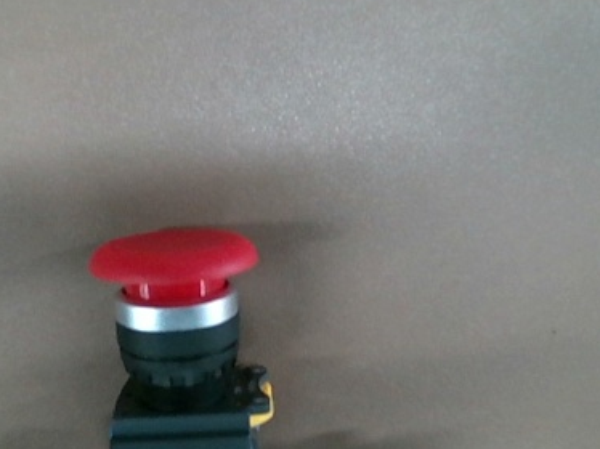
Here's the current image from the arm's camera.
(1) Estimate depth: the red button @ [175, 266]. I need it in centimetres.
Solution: Close to 14.2 cm.
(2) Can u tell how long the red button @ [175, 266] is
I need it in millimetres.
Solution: 38 mm, roughly.
